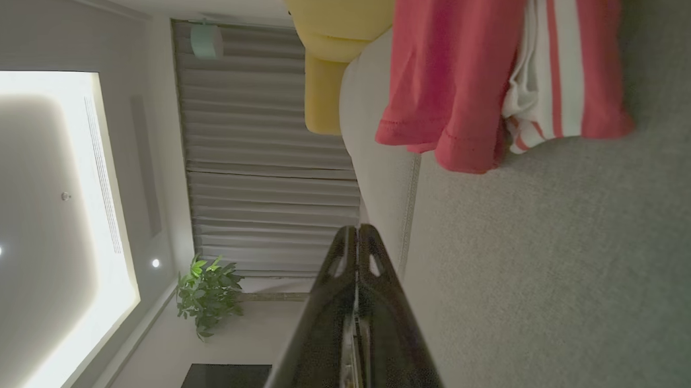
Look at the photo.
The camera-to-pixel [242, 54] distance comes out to 3.4 metres.
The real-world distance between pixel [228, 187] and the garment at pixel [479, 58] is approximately 4.0 metres.
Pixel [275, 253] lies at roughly 4.2 metres from the camera.
